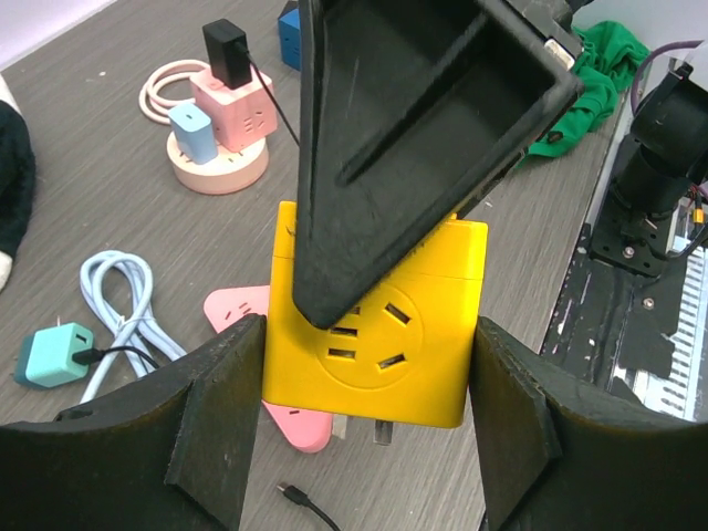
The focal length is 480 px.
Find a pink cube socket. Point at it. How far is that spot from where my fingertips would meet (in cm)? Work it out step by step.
Where the fingertips would meet: pixel (363, 325), depth ~ 14.9 cm
Pink cube socket: pixel (239, 110), depth ~ 45.3 cm
Forward = object depth - fingertip depth = 45.3 - 14.9 = 30.4 cm
Right of the fingertips ~ -12.3 cm
Down from the fingertips ~ -16.8 cm
Distance = sqrt(forward**2 + right**2 + down**2) = sqrt(30.4**2 + (-12.3)**2 + (-16.8)**2) = 36.8 cm
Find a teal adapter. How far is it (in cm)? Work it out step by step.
Position in the image: (48, 367)
Edge pixels: (47, 329), (59, 384)
Apparent span = sqrt((59 - 47)**2 + (384 - 329)**2) = 56 px
Real span ~ 4.4 cm
Distance from the camera = focal length * real span / apparent span = 480 * 4.4 / 56 = 37.7 cm
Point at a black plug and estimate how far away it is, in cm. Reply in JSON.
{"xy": [226, 39], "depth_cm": 41.4}
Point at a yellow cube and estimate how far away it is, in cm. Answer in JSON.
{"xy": [379, 367], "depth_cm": 13.2}
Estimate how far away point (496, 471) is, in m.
0.107
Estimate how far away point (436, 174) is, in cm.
10.9
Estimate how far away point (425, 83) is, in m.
0.105
